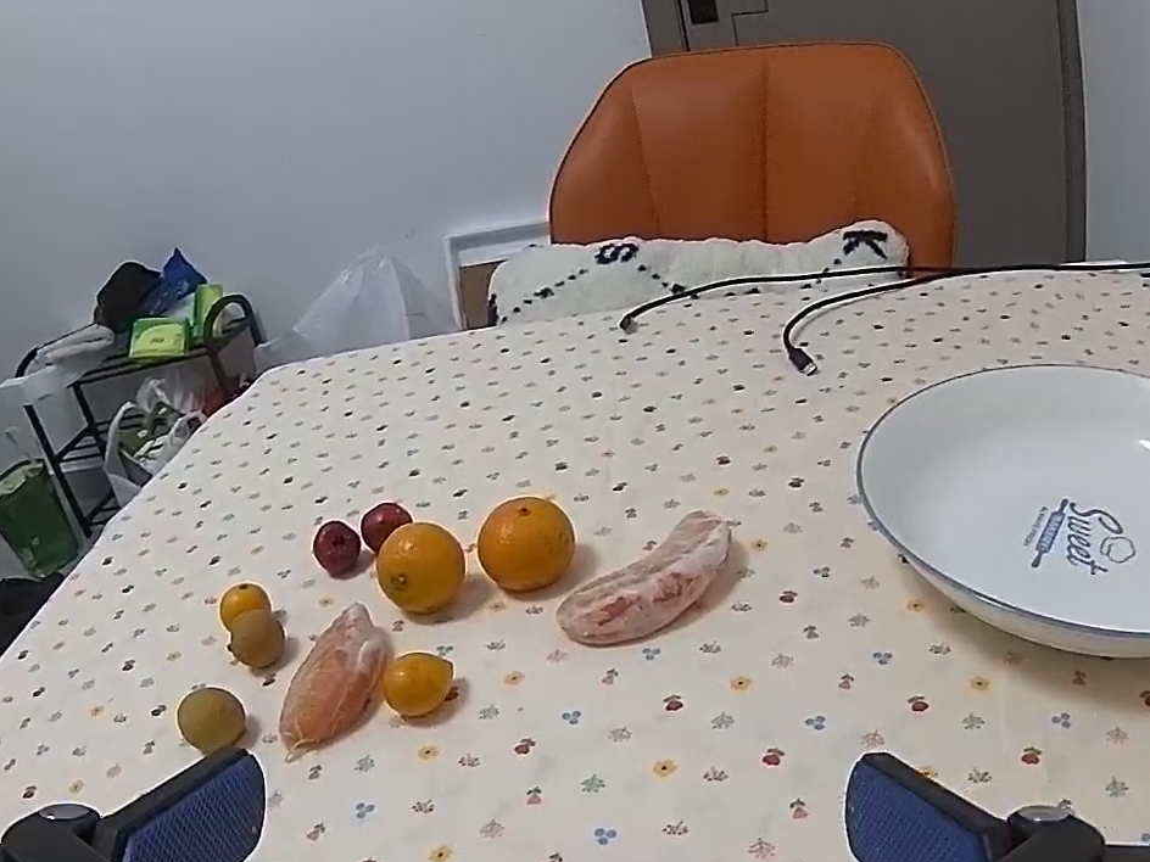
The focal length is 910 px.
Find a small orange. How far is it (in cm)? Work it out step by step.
Pixel: (528, 535)
Edge pixels: (478, 545), (574, 545)
Span in pixels = 574 - 478 = 96 px
Real span ≈ 4.2 cm
Distance = focal length * real span / span in pixels = 910 * 4.2 / 96 = 39.8 cm
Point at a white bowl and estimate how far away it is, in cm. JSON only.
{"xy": [1110, 513], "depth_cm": 34.9}
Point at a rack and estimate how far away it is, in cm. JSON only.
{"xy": [115, 370], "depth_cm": 192.9}
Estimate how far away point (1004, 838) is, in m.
0.090
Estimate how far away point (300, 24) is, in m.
1.640
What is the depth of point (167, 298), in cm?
188.2
